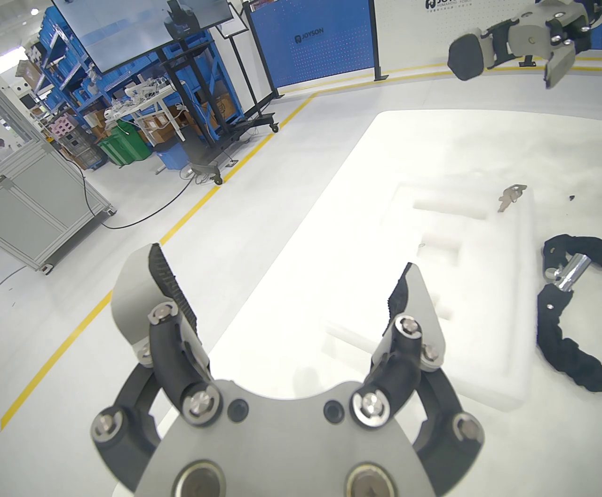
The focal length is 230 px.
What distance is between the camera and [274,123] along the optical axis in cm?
243.8

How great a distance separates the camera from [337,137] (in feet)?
6.39

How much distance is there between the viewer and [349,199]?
452mm

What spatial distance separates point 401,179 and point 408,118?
33.3 cm

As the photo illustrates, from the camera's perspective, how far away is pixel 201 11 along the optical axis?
170.8 cm

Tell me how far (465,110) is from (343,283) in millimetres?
605

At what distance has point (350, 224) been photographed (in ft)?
1.33

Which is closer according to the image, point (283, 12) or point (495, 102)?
point (495, 102)

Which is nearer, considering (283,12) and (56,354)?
(56,354)

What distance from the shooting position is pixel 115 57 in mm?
1359

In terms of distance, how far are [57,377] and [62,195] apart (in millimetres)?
1761

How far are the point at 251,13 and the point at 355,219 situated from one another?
12.306 ft

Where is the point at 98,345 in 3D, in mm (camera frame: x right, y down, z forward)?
(-1092, 535, 1236)

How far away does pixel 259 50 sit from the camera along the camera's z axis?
2.94 m

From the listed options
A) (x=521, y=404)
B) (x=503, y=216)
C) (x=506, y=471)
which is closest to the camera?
(x=506, y=471)

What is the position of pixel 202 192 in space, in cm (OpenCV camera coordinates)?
(-78.3, -55.2, 206.1)

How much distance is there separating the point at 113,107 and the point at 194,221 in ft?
5.43

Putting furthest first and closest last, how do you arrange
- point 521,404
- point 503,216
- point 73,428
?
1. point 73,428
2. point 503,216
3. point 521,404

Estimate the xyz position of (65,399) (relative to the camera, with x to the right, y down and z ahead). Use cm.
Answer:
(-116.6, 76.6, 106.3)

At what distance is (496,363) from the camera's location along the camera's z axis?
0.20 metres

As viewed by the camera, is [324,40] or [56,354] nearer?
[56,354]

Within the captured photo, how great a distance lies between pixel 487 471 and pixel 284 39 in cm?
384.8

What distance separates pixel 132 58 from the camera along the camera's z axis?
1439mm
